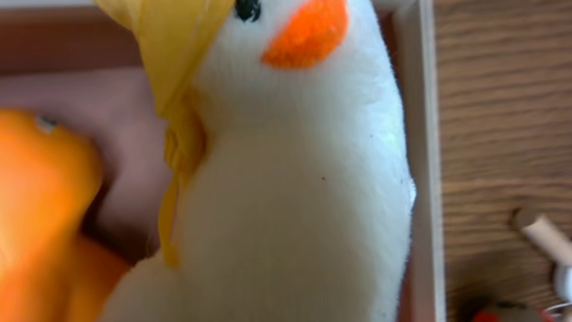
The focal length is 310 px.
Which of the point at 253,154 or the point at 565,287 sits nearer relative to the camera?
the point at 253,154

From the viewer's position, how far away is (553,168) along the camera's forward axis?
0.22 m

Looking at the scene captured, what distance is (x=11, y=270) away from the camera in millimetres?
104

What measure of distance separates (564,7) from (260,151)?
0.27 metres

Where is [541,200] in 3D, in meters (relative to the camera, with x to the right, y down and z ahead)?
(0.182, 0.028, 0.225)

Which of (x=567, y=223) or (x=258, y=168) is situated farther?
(x=567, y=223)

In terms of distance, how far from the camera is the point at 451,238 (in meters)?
0.21

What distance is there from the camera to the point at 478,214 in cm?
21.5

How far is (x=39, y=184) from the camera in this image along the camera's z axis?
4.25 inches

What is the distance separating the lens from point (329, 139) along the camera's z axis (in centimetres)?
5.5

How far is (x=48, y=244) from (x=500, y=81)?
10.26 inches

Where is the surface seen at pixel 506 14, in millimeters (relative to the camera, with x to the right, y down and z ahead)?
(143, -95, 202)

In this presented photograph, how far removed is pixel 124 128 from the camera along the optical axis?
0.16 metres

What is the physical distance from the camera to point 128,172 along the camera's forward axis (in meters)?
0.17

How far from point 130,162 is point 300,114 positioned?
13.8 cm

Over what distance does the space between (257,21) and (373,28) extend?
25 mm

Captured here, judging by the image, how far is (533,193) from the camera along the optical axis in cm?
22.3

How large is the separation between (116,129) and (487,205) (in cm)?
23.8

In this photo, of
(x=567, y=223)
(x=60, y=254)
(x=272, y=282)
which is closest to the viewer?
(x=272, y=282)

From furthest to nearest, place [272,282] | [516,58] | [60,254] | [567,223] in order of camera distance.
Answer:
[567,223]
[516,58]
[60,254]
[272,282]

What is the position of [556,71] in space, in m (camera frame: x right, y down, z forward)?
(0.185, -0.061, 0.215)

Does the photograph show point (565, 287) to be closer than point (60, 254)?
No

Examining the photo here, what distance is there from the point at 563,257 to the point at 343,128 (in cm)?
25.3
